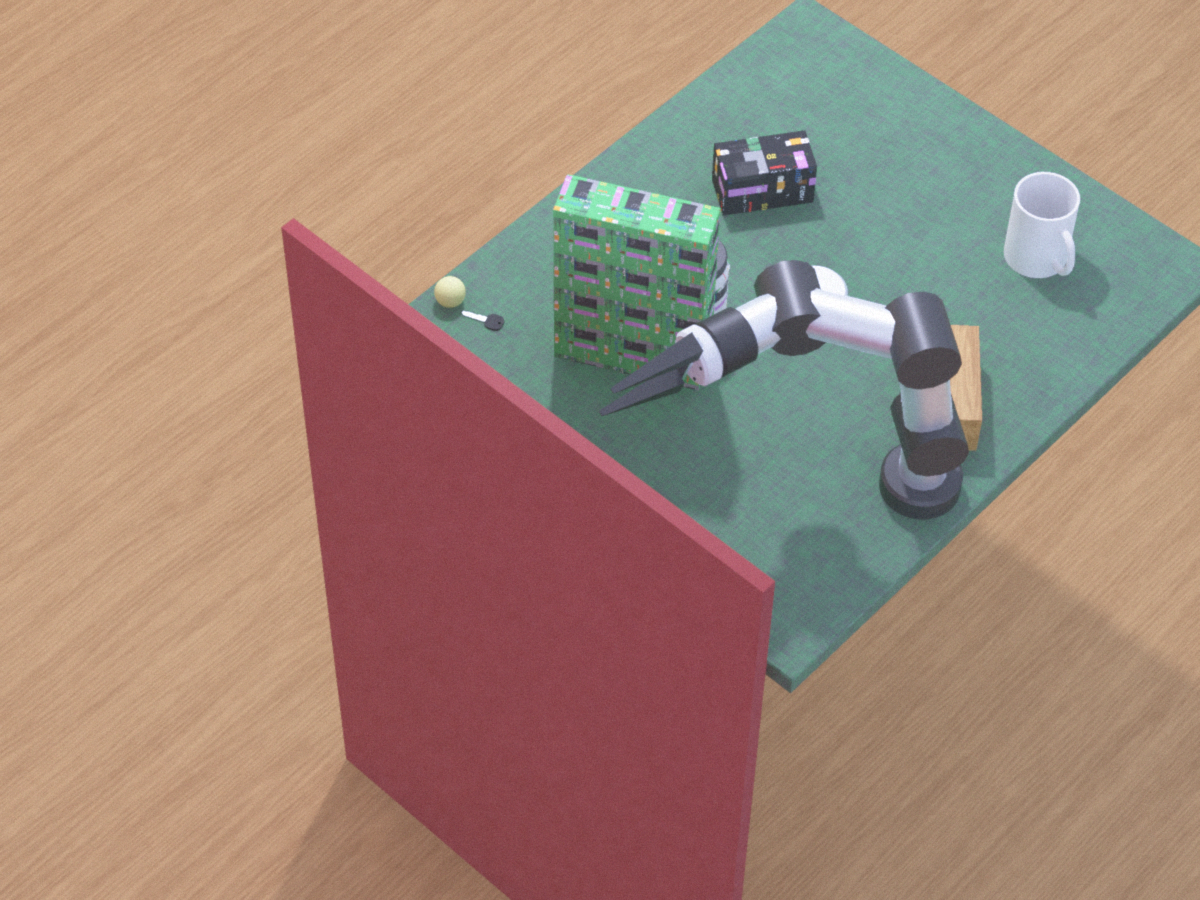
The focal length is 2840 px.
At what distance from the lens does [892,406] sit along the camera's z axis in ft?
11.132

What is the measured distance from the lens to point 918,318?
320.8cm

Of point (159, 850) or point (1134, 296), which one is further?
point (159, 850)

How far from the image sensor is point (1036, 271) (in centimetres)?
366.9

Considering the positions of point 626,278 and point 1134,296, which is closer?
point 626,278

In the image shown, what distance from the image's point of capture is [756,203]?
12.241ft

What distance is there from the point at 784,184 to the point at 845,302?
49.1 centimetres

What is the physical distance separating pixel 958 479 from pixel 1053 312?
33.0 centimetres

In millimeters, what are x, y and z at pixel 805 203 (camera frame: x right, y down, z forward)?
(272, -326, 3751)

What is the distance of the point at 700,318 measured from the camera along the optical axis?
345.0cm

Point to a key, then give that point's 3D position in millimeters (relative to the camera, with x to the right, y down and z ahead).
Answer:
(488,321), at (-142, -164, 3623)

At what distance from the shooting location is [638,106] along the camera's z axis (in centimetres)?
513.7

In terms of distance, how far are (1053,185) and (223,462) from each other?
1.604m

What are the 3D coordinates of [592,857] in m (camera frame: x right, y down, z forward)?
(-0.010, 0.552, 3.844)

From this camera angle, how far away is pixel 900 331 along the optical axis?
3.211 m

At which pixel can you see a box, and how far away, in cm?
(764,172), 368.7 cm

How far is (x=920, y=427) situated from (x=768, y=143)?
1.844ft

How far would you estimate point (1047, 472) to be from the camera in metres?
4.653

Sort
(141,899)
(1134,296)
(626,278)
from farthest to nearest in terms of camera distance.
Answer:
1. (141,899)
2. (1134,296)
3. (626,278)
